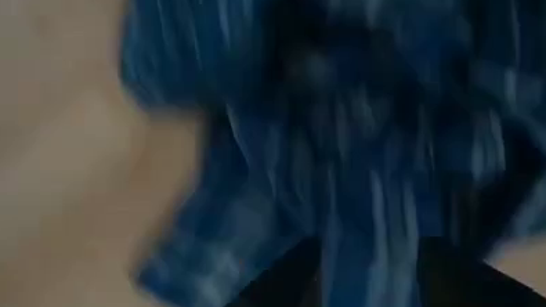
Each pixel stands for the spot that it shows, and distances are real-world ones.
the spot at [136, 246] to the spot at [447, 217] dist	201 mm
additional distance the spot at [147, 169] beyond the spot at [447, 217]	54 mm
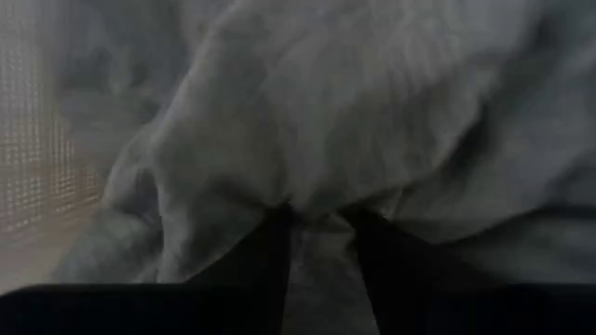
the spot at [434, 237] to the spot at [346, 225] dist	31 mm
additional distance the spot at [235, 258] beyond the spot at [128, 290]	33 mm
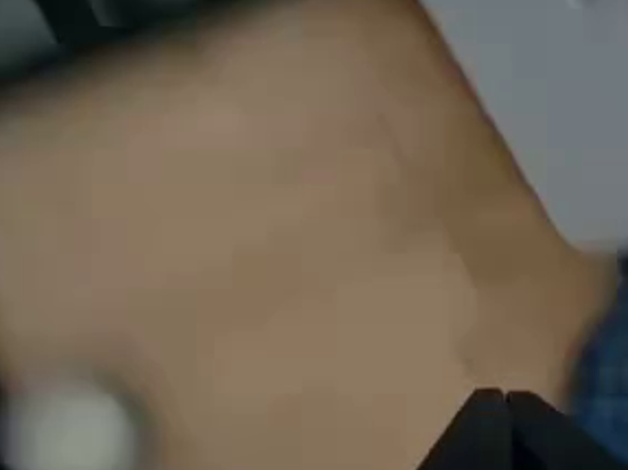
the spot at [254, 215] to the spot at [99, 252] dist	87 mm
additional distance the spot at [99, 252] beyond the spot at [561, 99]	134 mm
